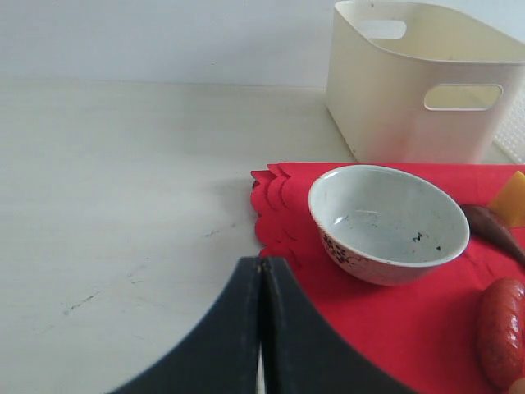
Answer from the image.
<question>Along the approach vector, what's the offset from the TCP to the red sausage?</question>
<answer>12.7 centimeters.</answer>
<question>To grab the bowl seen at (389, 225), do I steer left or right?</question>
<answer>Right.</answer>
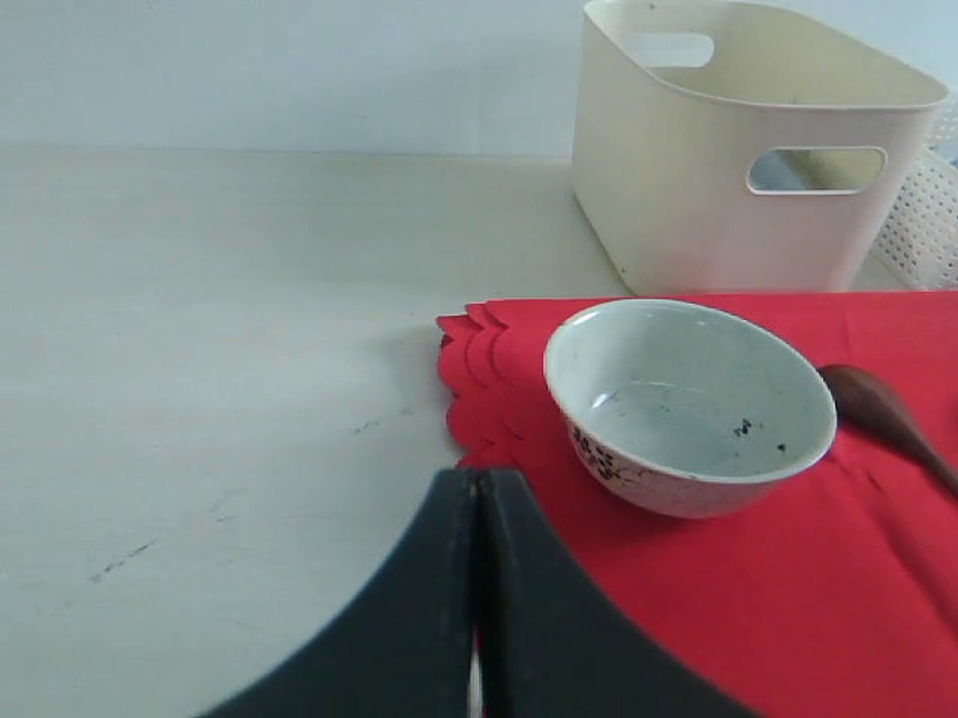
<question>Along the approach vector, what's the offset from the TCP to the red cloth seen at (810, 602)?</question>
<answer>13.0 centimeters.</answer>
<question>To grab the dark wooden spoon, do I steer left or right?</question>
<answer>Right.</answer>
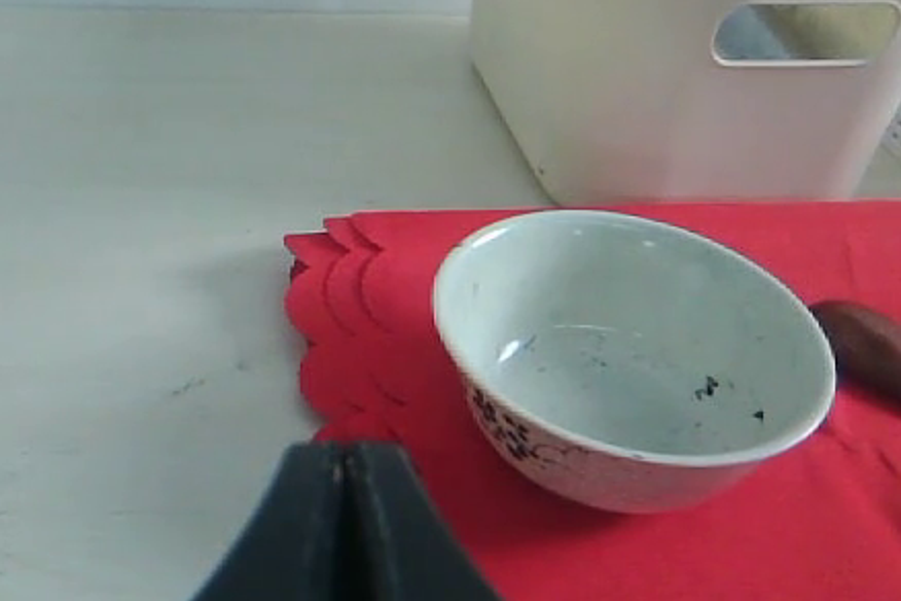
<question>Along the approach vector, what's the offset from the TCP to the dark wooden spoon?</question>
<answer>22.2 centimeters.</answer>
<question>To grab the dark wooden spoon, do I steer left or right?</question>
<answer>Right.</answer>
